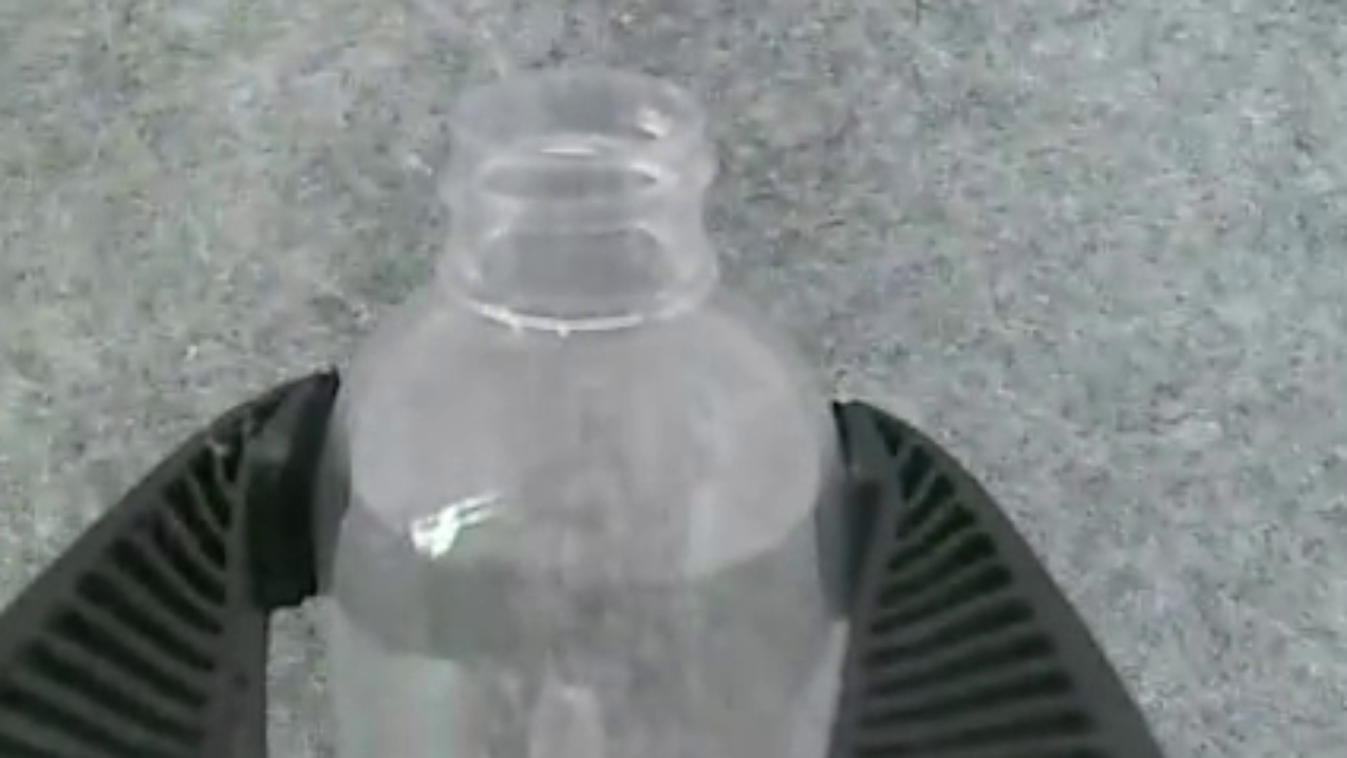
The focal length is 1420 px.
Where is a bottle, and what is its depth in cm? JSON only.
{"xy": [581, 474], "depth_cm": 12.1}
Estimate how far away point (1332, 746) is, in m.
0.24
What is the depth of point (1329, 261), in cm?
27.1
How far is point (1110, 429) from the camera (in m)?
0.26
